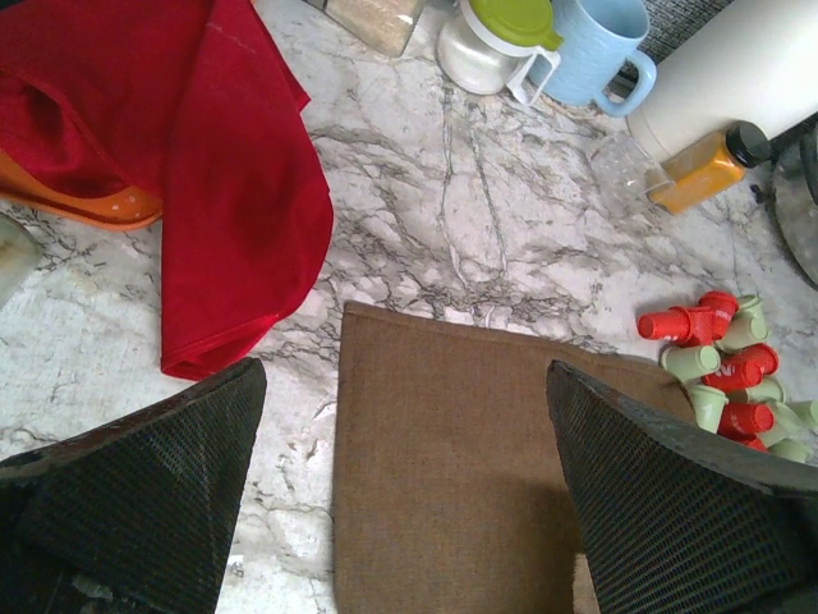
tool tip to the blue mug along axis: 16 inches
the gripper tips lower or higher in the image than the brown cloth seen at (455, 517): higher
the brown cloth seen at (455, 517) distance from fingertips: 10 inches
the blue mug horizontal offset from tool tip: 7 inches right
